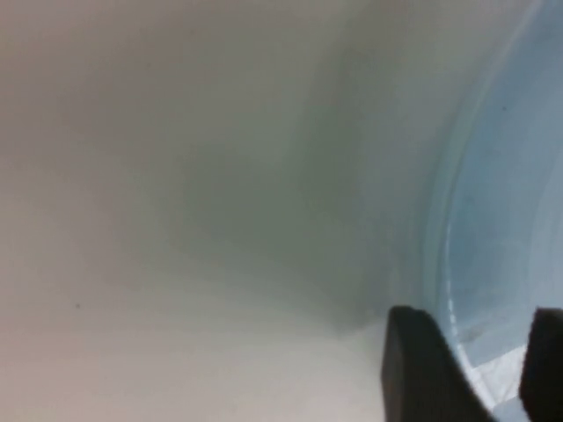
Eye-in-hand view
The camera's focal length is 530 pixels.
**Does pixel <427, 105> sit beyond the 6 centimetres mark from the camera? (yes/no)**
yes

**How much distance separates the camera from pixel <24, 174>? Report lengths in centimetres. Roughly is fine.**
Roughly 10 centimetres.

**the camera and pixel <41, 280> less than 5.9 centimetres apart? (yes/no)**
no

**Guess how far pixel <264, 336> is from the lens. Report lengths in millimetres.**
It's roughly 113 millimetres from the lens.

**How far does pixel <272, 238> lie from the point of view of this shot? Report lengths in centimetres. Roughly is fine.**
It's about 11 centimetres away.

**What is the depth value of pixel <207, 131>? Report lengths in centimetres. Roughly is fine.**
I'd estimate 10 centimetres.

